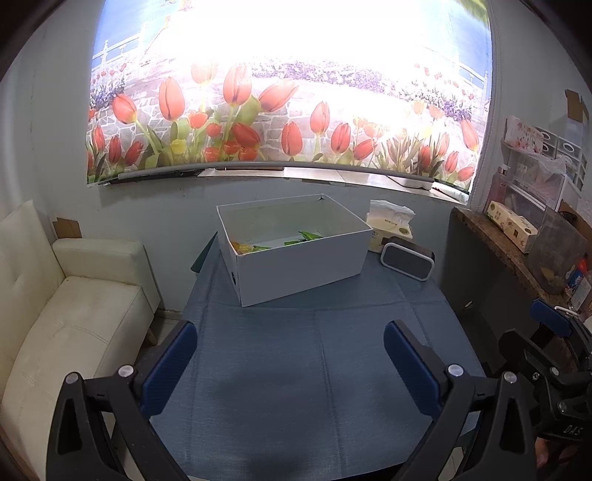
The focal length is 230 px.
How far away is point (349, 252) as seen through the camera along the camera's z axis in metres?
0.453

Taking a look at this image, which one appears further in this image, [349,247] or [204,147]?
[204,147]

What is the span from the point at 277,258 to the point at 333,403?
0.804 feet

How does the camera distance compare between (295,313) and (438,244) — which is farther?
(438,244)

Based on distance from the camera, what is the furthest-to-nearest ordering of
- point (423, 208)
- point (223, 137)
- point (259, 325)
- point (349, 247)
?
point (423, 208), point (223, 137), point (349, 247), point (259, 325)

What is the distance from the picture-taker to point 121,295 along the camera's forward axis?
701 mm

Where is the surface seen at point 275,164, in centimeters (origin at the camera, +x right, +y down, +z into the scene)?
(-4.8, -26.3, 61.8)

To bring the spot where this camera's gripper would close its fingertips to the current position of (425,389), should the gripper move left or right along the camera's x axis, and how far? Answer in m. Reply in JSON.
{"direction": "right", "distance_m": 0.050}

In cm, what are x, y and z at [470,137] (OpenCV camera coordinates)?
(67.2, -44.9, 57.4)

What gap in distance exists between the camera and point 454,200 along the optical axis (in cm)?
73.0

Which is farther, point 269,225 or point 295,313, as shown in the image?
point 269,225

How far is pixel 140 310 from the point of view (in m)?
0.752

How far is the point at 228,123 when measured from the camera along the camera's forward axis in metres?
0.535

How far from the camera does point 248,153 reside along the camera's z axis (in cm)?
59.6

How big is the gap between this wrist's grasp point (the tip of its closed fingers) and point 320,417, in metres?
0.226

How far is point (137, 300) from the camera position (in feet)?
2.428

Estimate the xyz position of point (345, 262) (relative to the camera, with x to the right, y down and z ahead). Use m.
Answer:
(0.110, 0.014, 0.465)

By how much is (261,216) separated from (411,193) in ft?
1.739

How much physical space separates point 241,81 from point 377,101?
15.41 inches

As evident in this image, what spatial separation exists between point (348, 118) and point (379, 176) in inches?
12.87

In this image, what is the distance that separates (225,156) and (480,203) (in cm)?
99.8

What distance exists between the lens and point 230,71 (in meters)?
0.444

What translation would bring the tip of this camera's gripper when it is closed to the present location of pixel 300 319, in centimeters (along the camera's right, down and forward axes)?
(1.5, 8.0, 26.8)

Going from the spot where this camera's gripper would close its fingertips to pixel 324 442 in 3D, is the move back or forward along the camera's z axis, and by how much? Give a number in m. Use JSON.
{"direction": "forward", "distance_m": 0.090}

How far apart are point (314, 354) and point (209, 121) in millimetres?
622

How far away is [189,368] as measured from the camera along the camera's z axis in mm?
293

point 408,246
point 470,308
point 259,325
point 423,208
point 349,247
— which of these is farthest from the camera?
point 470,308
